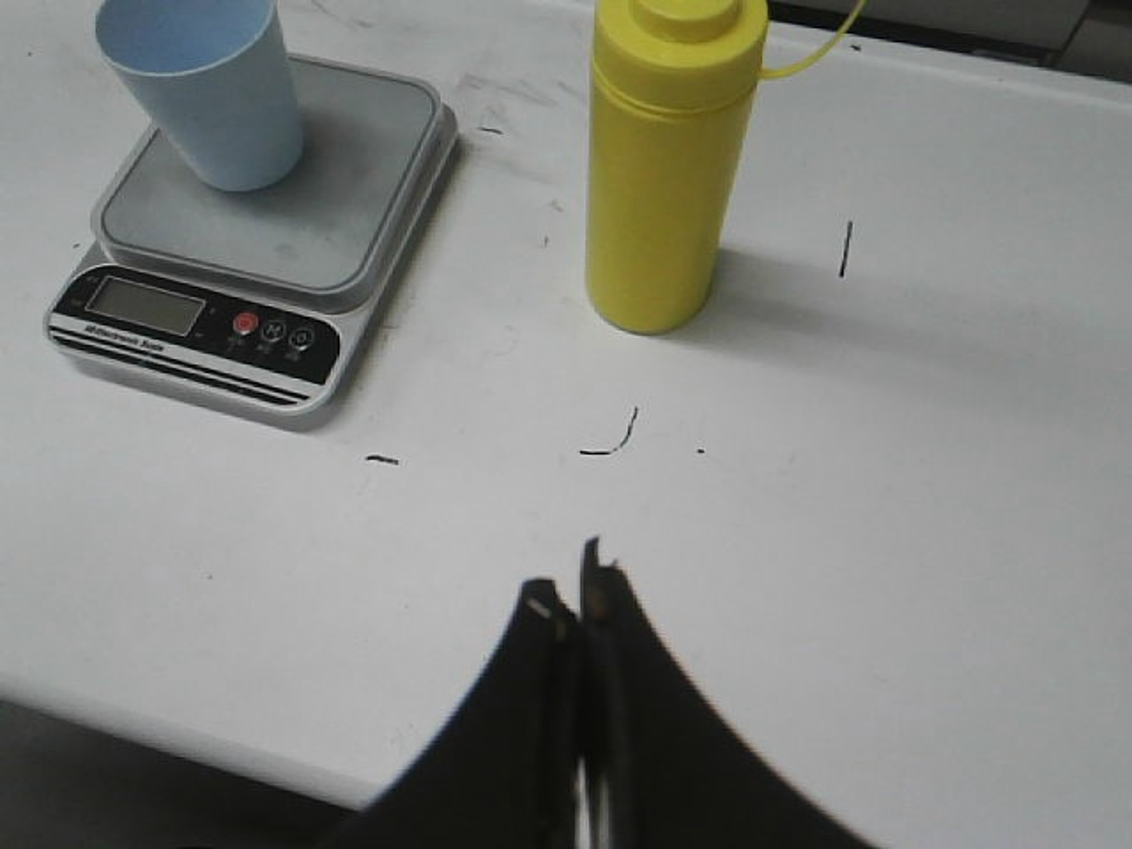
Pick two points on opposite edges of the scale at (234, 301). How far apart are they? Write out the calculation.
Physical span ≈ 15.0 cm
Opposite edges: (123, 166), (391, 287)
Span in pixels = sqrt((391 - 123)^2 + (287 - 166)^2) = 294 px
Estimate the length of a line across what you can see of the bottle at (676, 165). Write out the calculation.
Physical span ≈ 5.9 cm
Opposite edges: (589, 161), (734, 168)
Span in pixels = sqrt((734 - 589)^2 + (168 - 161)^2) = 145 px
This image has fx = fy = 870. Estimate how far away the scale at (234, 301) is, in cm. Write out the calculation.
Distance from the camera = focal length * physical span / span in pixels = 870 * 15.0 / 294 = 44.4 cm
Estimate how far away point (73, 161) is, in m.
0.494
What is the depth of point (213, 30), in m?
0.407
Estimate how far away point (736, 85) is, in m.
0.305
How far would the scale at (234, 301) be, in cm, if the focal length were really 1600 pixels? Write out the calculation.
Distance from the camera = focal length * physical span / span in pixels = 1600 * 15.0 / 294 = 81.6 cm
